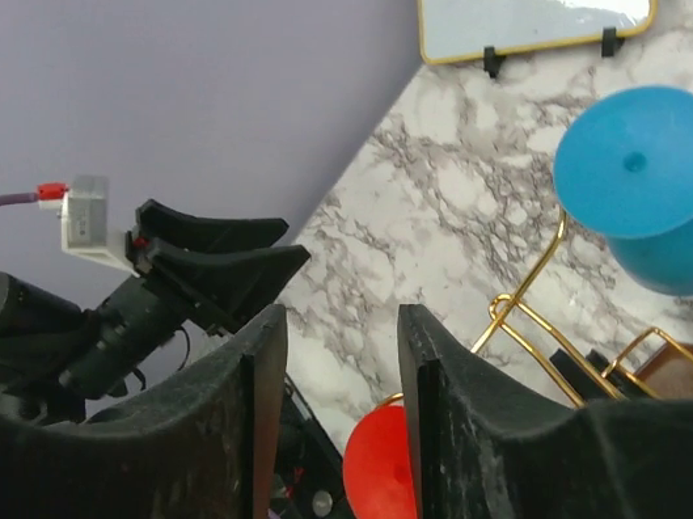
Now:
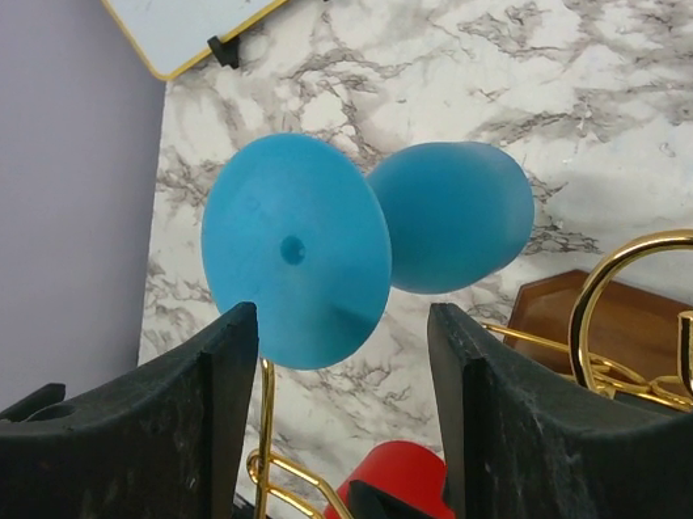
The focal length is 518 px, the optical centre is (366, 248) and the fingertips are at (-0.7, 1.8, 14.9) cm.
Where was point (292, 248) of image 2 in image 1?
[635, 161]
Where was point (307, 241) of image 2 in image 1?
[650, 160]
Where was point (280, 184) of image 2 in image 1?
[649, 119]
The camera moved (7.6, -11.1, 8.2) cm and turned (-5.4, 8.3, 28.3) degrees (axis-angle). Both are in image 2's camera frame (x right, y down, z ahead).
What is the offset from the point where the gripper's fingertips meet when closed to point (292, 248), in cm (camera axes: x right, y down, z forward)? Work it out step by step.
Same point in image 1: (635, 161)
Lens distortion: small
With the camera's turn undone = (635, 161) rotated by (5.4, -8.3, -28.3) degrees = (474, 20)
Disparity in y = 20 − 248 = -228 px
Pixels from centre = 20 − 248 = -228 px
Depth = (focal length × move down − pixels from centre × move ahead) / disparity = (518 × (-11.1) − (-228) × 8.2) / (-228) = (-5749.8 − (-1869.6)) / (-228) = -3880.2 / (-228) = 17.0 cm
Right of the camera = (x − centre x) × depth / focal length = (292 − 366) × 17.0 / 518 = -2.4 cm
Down from the camera = (y − centre y) × depth / focal length = (248 − 248) × 17.0 / 518 = 0.0 cm
Offset = (right, down, depth) − fingertips = (-2.4, 0.0, 17.0) − (-0.7, 1.8, 14.9) = (-1.7, -1.8, 2.1) cm
Would closing now pinch that exact spot? no
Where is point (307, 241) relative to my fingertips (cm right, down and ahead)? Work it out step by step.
Same point in image 1: (650, 160)
Lens distortion: small
With the camera's turn undone = (650, 160) rotated by (5.4, -8.3, -28.3) degrees = (486, 13)
Disparity in y = 13 − 241 = -228 px
Pixels from centre = 13 − 248 = -235 px
Depth = (focal length × move down − pixels from centre × move ahead) / disparity = (518 × (-11.1) − (-235) × 8.2) / (-228) = (-5749.8 − (-1927)) / (-228) = -3822.8 / (-228) = 16.8 cm
Right of the camera = (x − centre x) × depth / focal length = (307 − 366) × 16.8 / 518 = -1.9 cm
Down from the camera = (y − centre y) × depth / focal length = (241 − 248) × 16.8 / 518 = -0.2 cm
Offset = (right, down, depth) − fingertips = (-1.9, -0.2, 16.8) − (-0.7, 1.8, 14.9) = (-1.2, -2.0, 1.9) cm
Would closing now pinch that exact spot? no
